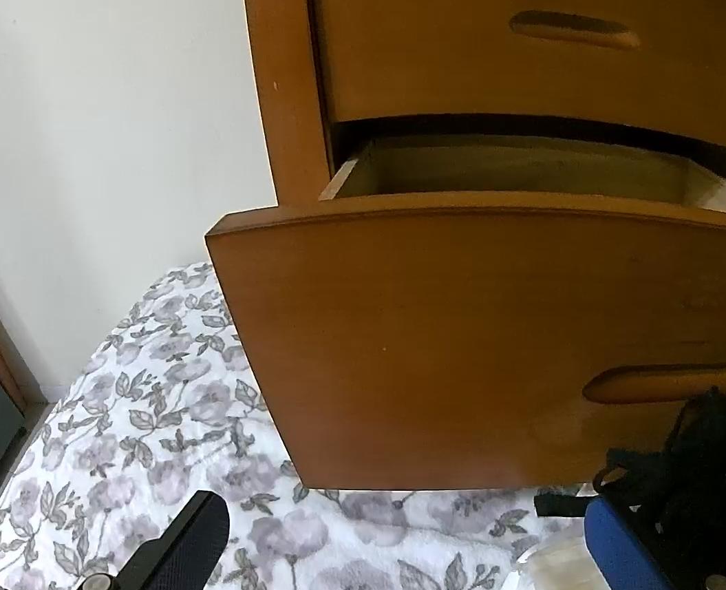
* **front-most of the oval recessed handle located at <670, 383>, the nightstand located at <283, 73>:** The oval recessed handle
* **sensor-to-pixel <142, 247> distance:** 90.0 cm
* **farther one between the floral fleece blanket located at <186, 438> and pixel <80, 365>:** Pixel <80, 365>
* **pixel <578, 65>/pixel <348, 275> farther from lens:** Pixel <578, 65>
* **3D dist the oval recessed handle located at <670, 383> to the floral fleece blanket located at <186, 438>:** 45.3 cm
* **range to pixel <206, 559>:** 8.9 cm
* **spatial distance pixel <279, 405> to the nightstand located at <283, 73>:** 25.5 cm
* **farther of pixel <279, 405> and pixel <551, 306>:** Pixel <279, 405>
